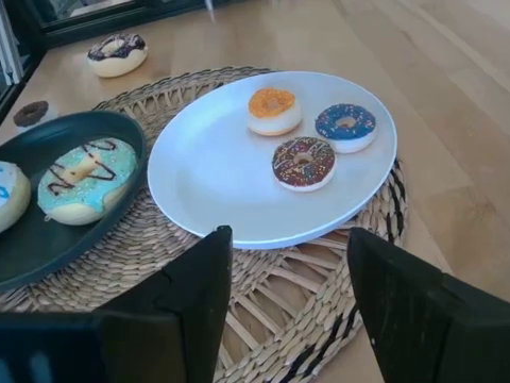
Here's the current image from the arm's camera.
**Should the TCP slide left or right to align with the small brown mini donut seen at [31, 112]? Answer in a sentence.**
Compared with the jaws, the small brown mini donut seen at [31, 112] is off to the left.

**How much more must the gripper move forward for its fingers to be level with the small brown mini donut seen at [31, 112]? In millimetres, please. Roughly is fine. Answer in a sentence.**
Measured along the approach axis, the fingertips are short of the small brown mini donut seen at [31, 112] by 317 millimeters.

